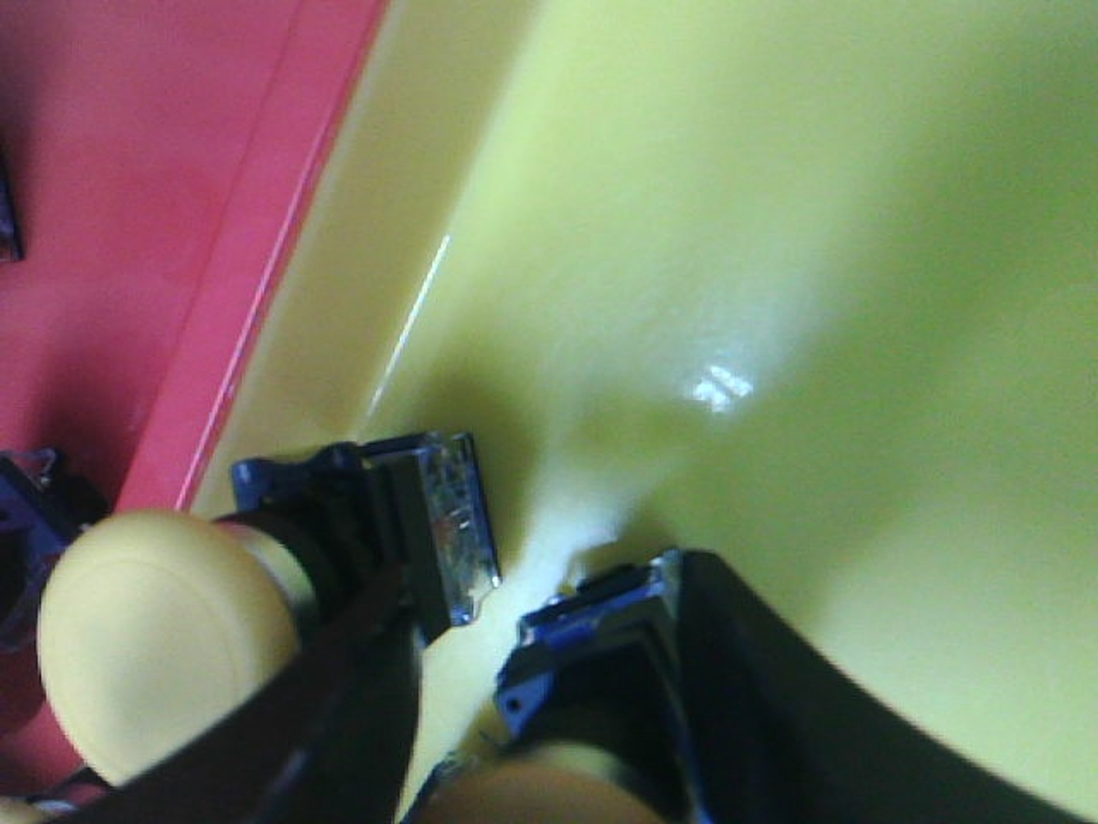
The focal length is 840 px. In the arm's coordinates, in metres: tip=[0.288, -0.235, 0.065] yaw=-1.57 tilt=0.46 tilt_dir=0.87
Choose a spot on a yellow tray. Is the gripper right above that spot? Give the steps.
Yellow tray: at (738, 270)
Where the gripper would land: (632, 560)
Gap right in the picture ≈ 0.016 m
Gap up in the picture ≈ 0.051 m
Picture right, in the arm's axes = (cos(yaw), sin(yaw)) = (cos(-1.57), sin(-1.57)) = (0.001, -1.000)
Picture up, in the arm's axes = (-sin(yaw), cos(yaw)) = (1.000, 0.001)
Move = gap right × picture right + gap up × picture up = 0.016 × (0.001, -1.000) + 0.051 × (1.000, 0.001) = (0.051, -0.016) m
Goal = tip + move = (0.288, -0.235) + (0.051, -0.016) = (0.339, -0.251) m
Length of the move = √(0.051² + (-0.016)²) = 0.053 m
Lined up (within 0.02 m)? 0.053 ≥ 0.02, so no
